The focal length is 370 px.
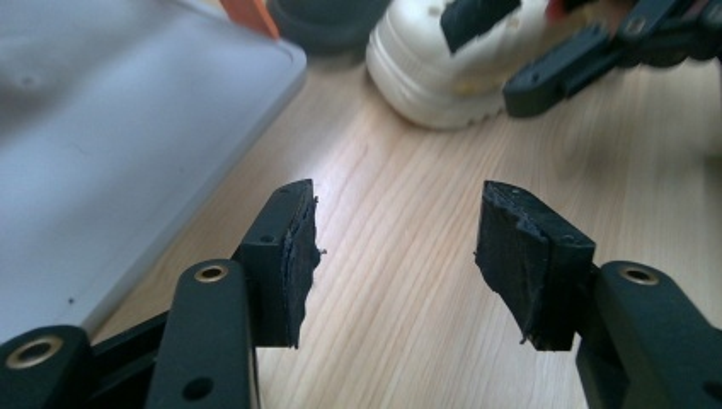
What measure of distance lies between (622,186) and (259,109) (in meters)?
0.267

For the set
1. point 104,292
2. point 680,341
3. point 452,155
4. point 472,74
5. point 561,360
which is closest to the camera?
point 680,341

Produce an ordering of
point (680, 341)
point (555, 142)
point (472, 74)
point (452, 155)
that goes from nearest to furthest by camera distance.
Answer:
point (680, 341), point (472, 74), point (452, 155), point (555, 142)

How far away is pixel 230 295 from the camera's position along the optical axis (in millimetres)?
64

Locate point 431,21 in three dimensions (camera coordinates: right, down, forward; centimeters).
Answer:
(4.3, -11.2, 22.5)

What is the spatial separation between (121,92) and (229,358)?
0.234 metres

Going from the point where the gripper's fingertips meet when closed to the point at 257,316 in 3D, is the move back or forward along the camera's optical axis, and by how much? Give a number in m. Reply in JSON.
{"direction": "back", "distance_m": 0.035}

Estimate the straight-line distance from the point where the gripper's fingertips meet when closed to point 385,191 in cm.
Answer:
12.1

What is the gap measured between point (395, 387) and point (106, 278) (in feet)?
0.474

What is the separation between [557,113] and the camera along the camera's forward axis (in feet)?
0.990

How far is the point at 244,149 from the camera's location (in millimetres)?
228

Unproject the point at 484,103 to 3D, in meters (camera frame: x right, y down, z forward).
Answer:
(0.087, -0.072, 0.262)

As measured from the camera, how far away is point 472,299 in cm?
20.6

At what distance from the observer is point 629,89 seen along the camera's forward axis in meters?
0.337

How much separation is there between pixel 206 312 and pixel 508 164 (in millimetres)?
245

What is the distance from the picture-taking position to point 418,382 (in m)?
0.178

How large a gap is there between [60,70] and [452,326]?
0.909 ft

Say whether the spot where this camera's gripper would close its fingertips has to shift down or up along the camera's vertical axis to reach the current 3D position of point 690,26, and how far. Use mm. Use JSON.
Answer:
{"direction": "up", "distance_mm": 64}

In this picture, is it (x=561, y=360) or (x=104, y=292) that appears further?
(x=561, y=360)

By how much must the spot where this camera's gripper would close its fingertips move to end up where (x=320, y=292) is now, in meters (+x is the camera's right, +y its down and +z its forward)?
(-0.031, 0.043, 0.081)

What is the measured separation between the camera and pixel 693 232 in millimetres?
263

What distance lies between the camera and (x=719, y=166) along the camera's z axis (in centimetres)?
30.6

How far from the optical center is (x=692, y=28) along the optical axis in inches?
5.03

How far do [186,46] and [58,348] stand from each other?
24.9 cm

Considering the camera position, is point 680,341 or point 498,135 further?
point 498,135

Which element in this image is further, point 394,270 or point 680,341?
point 394,270

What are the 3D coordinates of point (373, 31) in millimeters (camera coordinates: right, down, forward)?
(9, -126, 268)
